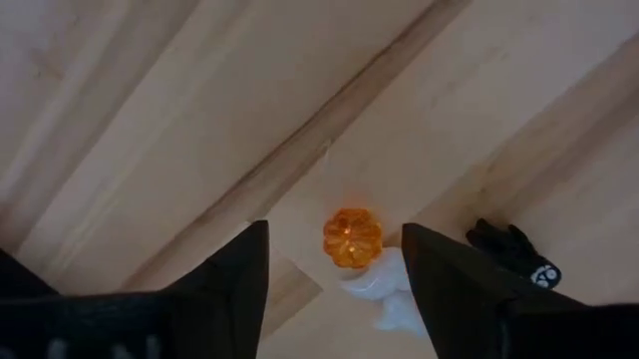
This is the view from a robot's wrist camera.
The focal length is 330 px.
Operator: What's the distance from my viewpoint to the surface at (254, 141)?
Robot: 12.0 centimetres
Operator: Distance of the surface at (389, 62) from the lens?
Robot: 10.8 centimetres
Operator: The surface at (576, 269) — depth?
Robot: 12.1 centimetres
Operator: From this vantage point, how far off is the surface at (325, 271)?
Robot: 13.2 centimetres
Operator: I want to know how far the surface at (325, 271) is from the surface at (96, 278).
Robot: 10.3 centimetres
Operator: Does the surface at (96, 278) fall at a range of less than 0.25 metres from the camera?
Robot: yes
